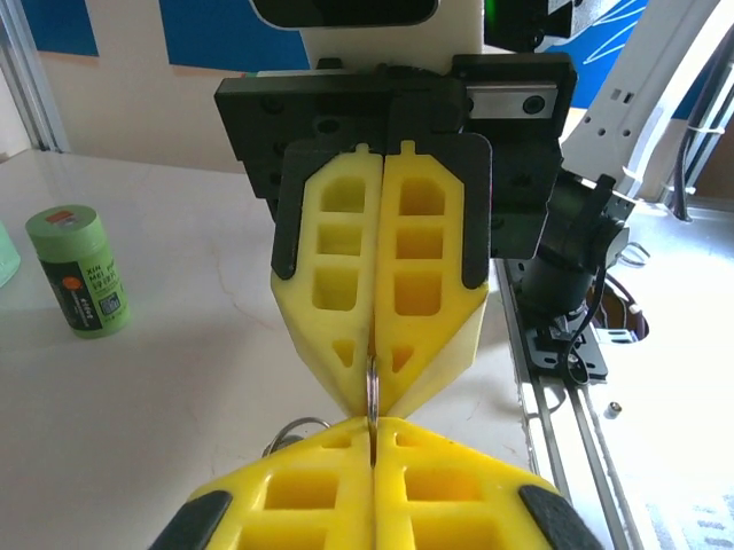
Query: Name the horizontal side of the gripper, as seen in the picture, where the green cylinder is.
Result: Left.
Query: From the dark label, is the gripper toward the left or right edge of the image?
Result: Right.
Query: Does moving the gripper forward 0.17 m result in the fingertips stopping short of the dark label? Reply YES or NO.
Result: YES.
